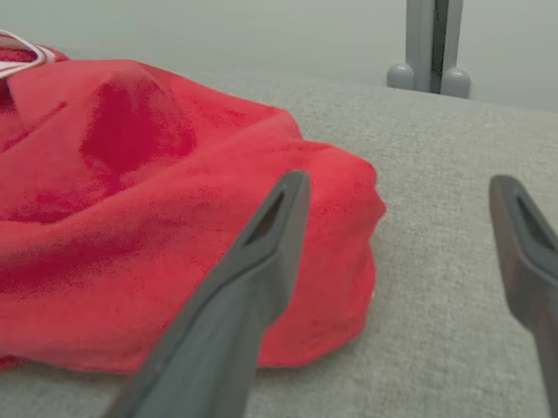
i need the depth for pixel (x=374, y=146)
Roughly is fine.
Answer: ~27 centimetres
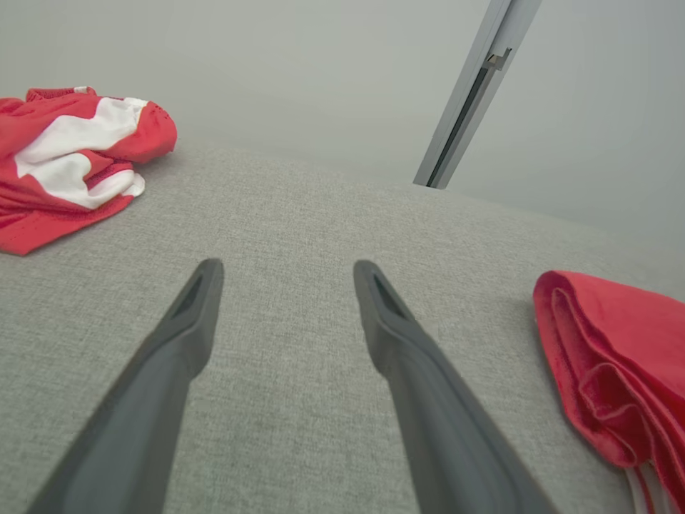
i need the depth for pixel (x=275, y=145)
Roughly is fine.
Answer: ~67 centimetres
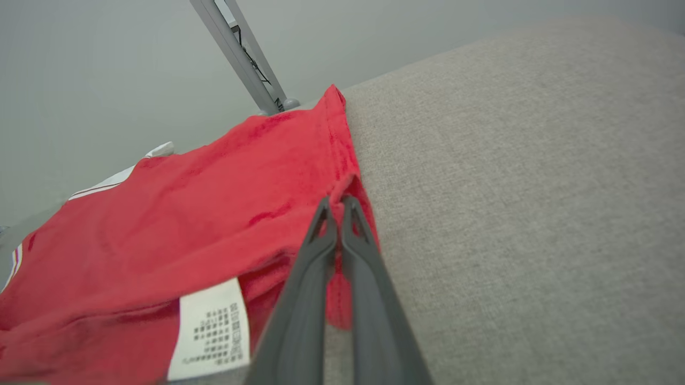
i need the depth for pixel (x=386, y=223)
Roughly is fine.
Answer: ~16 centimetres
